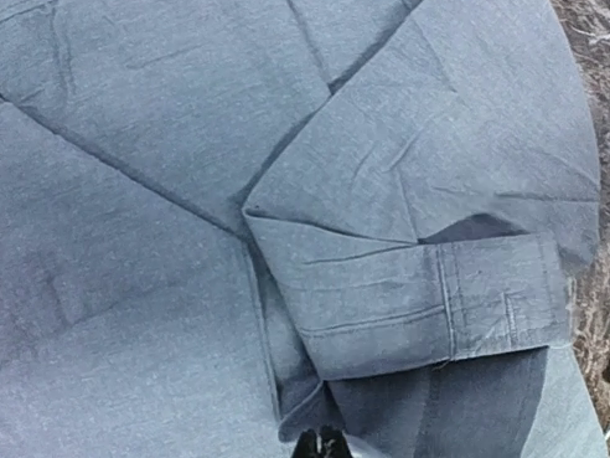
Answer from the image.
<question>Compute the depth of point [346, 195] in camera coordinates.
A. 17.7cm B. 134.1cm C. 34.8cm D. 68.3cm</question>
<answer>A. 17.7cm</answer>
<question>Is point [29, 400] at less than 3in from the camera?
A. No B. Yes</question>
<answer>A. No</answer>
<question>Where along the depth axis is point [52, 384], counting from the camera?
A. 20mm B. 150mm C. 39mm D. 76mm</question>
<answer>B. 150mm</answer>
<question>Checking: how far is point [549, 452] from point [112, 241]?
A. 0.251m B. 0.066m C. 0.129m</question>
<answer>A. 0.251m</answer>
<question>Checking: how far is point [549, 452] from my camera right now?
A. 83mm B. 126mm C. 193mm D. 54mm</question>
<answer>C. 193mm</answer>
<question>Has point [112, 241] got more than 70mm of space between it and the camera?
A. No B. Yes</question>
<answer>B. Yes</answer>
